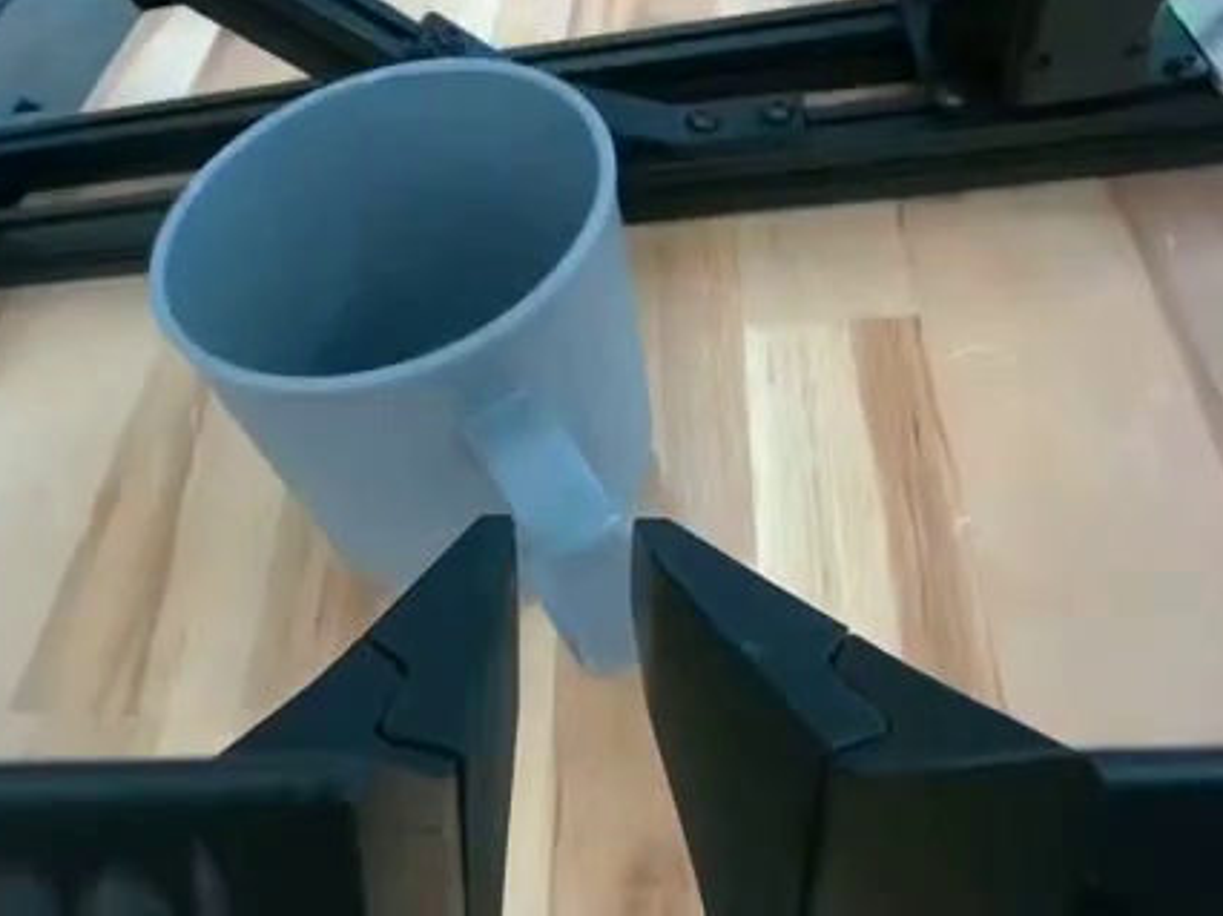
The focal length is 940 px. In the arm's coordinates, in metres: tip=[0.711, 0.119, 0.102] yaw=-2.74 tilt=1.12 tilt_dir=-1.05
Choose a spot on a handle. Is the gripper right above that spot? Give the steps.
Handle: at (572, 518)
Going straight down, the gripper lands at: (680, 817)
Offset right in the picture ≈ -0.006 m
Offset up in the picture ≈ 0.020 m
Picture right, in the arm's axes = (cos(yaw), sin(yaw)) = (cos(-2.74), sin(-2.74)) = (-0.920, -0.391)
Picture up, in the arm's axes = (-sin(yaw), cos(yaw)) = (0.391, -0.920)
Move = offset right × picture right + offset up × picture up = -0.006 × (-0.920, -0.391) + 0.020 × (0.391, -0.920) = (0.013, -0.016) m
Goal = tip + move = (0.711, 0.119) + (0.013, -0.016) = (0.724, 0.103) m
Distance to move = √(0.013² + (-0.016)²) = 0.021 m
Lined up (within 0.02 m)? 0.021 ≥ 0.02, so no
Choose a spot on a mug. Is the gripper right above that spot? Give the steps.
Mug: at (391, 274)
Going straight down, the gripper lands at: (680, 817)
Offset right in the picture ≈ -0.048 m
Offset up in the picture ≈ 0.105 m
Picture right, in the arm's axes = (cos(yaw), sin(yaw)) = (cos(-2.74), sin(-2.74)) = (-0.920, -0.391)
Picture up, in the arm's axes = (-sin(yaw), cos(yaw)) = (0.391, -0.920)
Move = offset right × picture right + offset up × picture up = -0.048 × (-0.920, -0.391) + 0.105 × (0.391, -0.920) = (0.085, -0.078) m
Goal = tip + move = (0.711, 0.119) + (0.085, -0.078) = (0.796, 0.041) m
Distance to move = √(0.085² + (-0.078)²) = 0.115 m
Lined up (within 0.02 m)? 0.115 ≥ 0.02, so no
